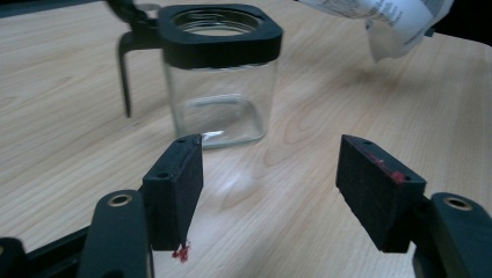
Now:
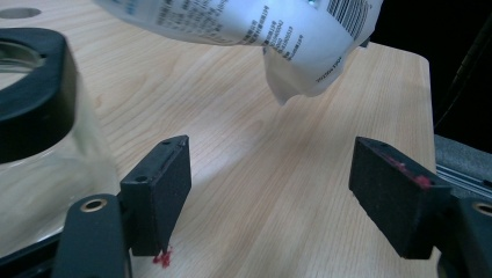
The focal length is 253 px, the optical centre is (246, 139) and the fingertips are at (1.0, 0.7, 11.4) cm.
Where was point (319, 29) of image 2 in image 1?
[412, 8]
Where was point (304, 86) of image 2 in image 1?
[394, 48]
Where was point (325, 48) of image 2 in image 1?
[414, 20]
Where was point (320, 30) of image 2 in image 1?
[413, 9]
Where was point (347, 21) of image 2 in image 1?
[430, 4]
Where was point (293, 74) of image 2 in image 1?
[390, 38]
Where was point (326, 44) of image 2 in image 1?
[415, 18]
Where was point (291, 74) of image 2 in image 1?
[389, 39]
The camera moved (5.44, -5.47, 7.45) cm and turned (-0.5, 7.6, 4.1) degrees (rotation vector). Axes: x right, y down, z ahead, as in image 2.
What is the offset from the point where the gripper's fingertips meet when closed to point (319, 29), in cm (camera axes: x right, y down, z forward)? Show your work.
In image 1: (412, 8)
Lens distortion: small
Corrected for the turn = (412, 8) rotated by (0.5, -7.6, -4.1) degrees = (359, 5)
Disparity in x = 359 - 319 = 40 px
Pixels from centre = 359 - 246 = 113 px
Depth = (focal length * move right - pixels from centre * move ahead) / disparity = (253 * 5.44 - 113 * 7.45) / 40 = (1376.32 - 841.85) / 40 = 534.47 / 40 = 13.4 cm
Right of the camera = (x - centre x) * depth / focal length = (319 - 246) * 13.4 / 253 = 3.9 cm
Down from the camera = (y - centre y) * depth / focal length = (29 - 139) * 13.4 / 253 = -5.8 cm
Offset = (right, down, depth) - fingertips = (3.9, -5.8, 13.4) - (1.0, 0.7, 11.4) = (2.9, -6.5, 2.0) cm
Would the fingertips close on that exact spot? no
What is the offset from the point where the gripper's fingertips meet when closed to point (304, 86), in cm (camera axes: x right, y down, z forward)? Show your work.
In image 1: (394, 48)
Lens distortion: small
Corrected for the turn = (394, 48) rotated by (0.5, -7.6, -4.1) degrees = (346, 43)
Disparity in y = 43 - 86 = -43 px
Pixels from centre = 43 - 139 = -96 px
Depth = (focal length * move down - pixels from centre * move ahead) / disparity = (253 * (-5.47) - (-96) * 7.45) / (-43) = (-1383.91 - (-715.2)) / (-43) = -668.71 / (-43) = 15.6 cm
Right of the camera = (x - centre x) * depth / focal length = (304 - 246) * 15.6 / 253 = 3.6 cm
Down from the camera = (y - centre y) * depth / focal length = (86 - 139) * 15.6 / 253 = -3.3 cm
Offset = (right, down, depth) - fingertips = (3.6, -3.3, 15.6) - (1.0, 0.7, 11.4) = (2.6, -4.0, 4.2) cm
Would the fingertips close on that exact spot? no
